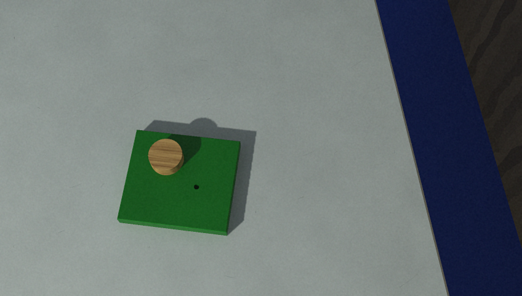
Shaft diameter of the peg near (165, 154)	2.6 cm
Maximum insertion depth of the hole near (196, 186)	0.6 cm
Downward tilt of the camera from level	67°
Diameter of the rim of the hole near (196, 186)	0.4 cm
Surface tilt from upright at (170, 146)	90°
